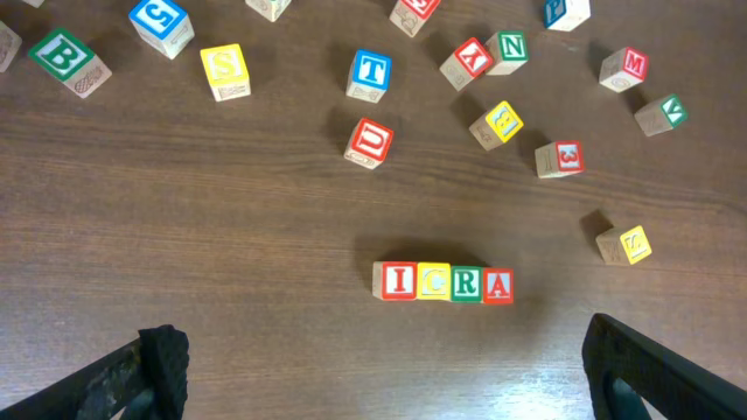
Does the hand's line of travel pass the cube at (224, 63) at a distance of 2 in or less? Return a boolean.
false

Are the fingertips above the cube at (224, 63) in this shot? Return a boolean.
False.

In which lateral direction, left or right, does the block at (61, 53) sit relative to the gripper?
From what I can see, left.

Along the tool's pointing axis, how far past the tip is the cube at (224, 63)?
9.6 in forward.

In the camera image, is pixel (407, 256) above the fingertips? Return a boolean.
True.

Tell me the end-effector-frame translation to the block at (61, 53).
The gripper should go 8.7 in left, 2.2 in up and 8.5 in forward.

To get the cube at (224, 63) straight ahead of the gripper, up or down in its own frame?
In the end effector's frame, pointing straight at the cube at (224, 63) requires the gripper to move up.

